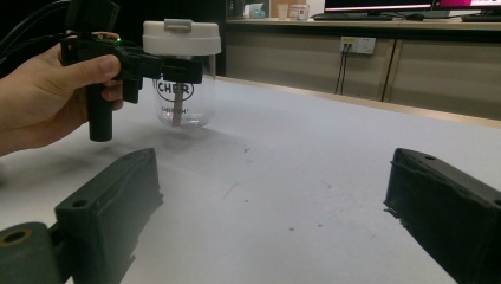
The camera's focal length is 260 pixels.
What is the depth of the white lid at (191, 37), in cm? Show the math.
True size: about 7.7 cm
Edges: (143, 37), (219, 37)
Size in the image = 219 - 143 = 76 px
Depth = focal length * true size / size in the image = 260 * 7.7 / 76 = 26.3 cm
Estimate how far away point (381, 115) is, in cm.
38.9
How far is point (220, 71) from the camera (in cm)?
147.5
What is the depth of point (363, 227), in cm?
19.1
